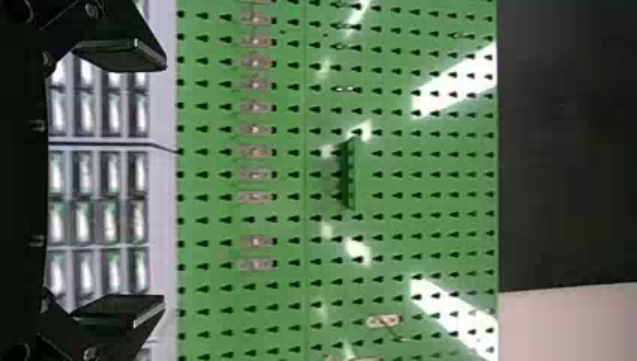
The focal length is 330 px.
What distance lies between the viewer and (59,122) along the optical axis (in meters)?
0.520

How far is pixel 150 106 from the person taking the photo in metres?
0.549

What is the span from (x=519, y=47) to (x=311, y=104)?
2.097 ft

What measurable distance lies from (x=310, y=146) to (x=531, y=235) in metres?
0.693

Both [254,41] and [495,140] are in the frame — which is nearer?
[254,41]

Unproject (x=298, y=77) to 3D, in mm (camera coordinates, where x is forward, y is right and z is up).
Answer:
(739, -50, 242)

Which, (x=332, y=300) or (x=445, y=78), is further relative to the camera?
(x=445, y=78)

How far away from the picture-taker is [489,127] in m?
0.818

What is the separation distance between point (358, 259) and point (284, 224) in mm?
196

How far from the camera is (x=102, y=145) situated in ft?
1.754

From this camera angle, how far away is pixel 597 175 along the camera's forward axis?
0.958 metres

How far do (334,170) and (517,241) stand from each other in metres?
0.586

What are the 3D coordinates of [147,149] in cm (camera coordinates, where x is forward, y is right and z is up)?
(54.0, -28.8, 5.7)

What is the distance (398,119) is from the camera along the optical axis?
0.779 m

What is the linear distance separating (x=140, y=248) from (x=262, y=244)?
0.254 metres

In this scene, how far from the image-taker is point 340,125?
755 mm

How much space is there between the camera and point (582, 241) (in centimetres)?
95.3

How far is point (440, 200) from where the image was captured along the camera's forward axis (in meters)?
0.795

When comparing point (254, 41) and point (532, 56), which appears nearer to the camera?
point (254, 41)

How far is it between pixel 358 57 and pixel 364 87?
0.072 m

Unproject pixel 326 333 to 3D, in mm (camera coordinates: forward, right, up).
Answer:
(748, 16, -346)

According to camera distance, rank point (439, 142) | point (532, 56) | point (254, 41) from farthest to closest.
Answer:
point (532, 56) > point (439, 142) > point (254, 41)

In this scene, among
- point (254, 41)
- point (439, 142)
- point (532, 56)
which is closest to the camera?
point (254, 41)
